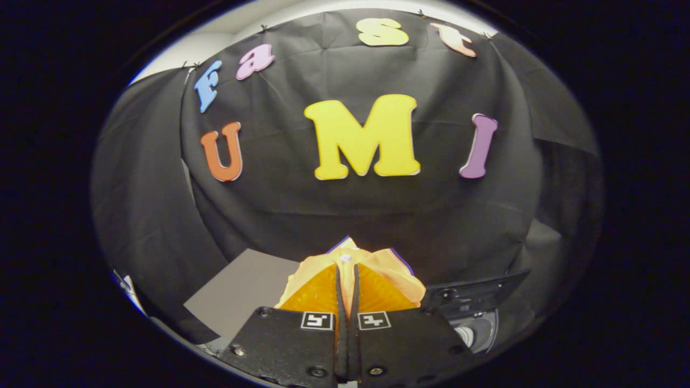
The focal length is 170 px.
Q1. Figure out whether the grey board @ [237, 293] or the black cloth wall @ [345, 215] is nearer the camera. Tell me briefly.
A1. The grey board is closest.

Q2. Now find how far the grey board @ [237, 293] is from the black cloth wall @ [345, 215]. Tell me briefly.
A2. Somewhere around 0.507 m.

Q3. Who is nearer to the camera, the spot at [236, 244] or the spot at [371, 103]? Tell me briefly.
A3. It looks like the spot at [371, 103] is nearer.

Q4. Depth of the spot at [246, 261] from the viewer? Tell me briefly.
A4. Looks like 0.362 m.

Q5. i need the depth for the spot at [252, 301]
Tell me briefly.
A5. Depth: 0.237 m.

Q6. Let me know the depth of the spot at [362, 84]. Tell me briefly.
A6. Close to 0.454 m.

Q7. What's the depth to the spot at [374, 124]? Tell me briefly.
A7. The depth is 0.505 m.

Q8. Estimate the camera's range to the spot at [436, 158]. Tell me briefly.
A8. The camera is 0.532 m from the spot at [436, 158].

